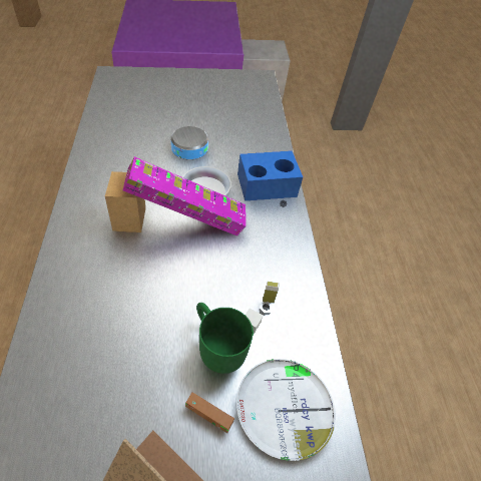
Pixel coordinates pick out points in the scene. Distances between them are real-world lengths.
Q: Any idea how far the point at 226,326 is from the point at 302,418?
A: 16.8 cm
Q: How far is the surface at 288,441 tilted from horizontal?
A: 0 deg
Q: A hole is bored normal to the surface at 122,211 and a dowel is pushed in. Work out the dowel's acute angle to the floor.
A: 0 deg
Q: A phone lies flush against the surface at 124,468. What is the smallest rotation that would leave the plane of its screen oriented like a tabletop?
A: 53 deg
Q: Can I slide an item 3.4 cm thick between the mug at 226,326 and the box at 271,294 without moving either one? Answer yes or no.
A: Yes
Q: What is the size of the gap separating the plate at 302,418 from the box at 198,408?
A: 0.7 cm
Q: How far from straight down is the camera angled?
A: 40 deg
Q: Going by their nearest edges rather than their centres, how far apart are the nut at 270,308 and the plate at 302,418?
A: 7.8 cm
